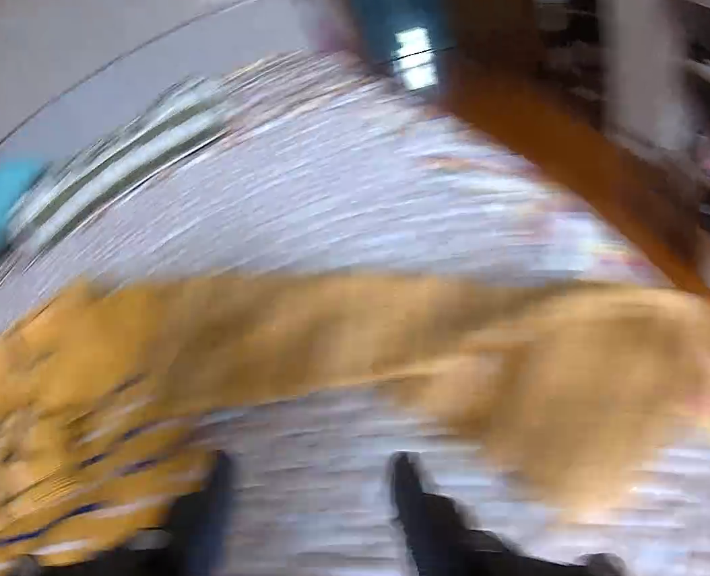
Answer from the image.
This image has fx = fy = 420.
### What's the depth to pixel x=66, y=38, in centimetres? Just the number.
128.3

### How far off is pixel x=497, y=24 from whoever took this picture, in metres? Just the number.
1.970

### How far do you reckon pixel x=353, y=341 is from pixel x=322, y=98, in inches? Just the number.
20.0

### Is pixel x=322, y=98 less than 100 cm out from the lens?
Yes.

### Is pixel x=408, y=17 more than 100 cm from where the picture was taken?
Yes.

